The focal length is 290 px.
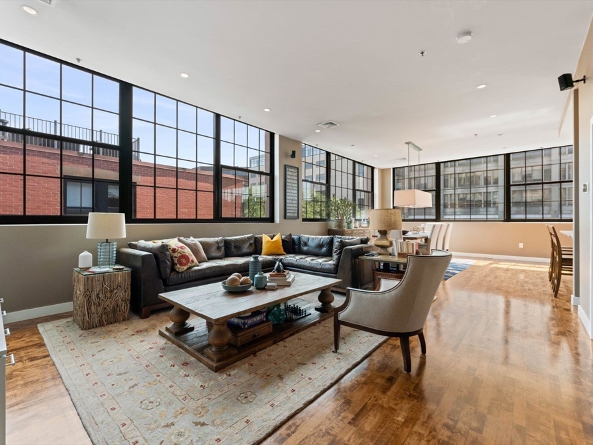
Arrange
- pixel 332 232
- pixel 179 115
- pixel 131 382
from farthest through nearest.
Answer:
pixel 332 232 > pixel 179 115 > pixel 131 382

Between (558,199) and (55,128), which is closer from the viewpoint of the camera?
(55,128)

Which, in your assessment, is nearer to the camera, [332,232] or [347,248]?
[347,248]

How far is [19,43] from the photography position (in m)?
2.86

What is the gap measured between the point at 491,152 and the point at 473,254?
2791 millimetres

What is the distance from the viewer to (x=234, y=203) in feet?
17.2

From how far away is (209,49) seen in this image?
292cm

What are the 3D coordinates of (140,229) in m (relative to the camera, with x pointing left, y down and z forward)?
(2.15, 0.10, 3.87)

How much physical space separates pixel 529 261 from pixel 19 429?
9472 millimetres

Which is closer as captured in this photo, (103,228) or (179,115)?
(103,228)

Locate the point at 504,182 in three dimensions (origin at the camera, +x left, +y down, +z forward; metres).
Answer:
(-5.58, -1.07, 7.98)

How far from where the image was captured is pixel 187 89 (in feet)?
12.6

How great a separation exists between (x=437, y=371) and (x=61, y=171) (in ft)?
14.1

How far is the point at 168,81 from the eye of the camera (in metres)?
3.61

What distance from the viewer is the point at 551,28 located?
2.71m

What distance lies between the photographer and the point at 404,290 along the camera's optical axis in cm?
202

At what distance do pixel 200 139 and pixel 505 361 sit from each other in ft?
15.4

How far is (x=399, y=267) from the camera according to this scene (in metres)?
3.67

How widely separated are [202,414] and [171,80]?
3647 mm

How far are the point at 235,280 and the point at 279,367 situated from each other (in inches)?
32.6

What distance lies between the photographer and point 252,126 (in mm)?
5565

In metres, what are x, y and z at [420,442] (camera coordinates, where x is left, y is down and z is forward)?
(-0.60, 1.07, 1.43)

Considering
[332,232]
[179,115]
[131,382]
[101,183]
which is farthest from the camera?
[332,232]
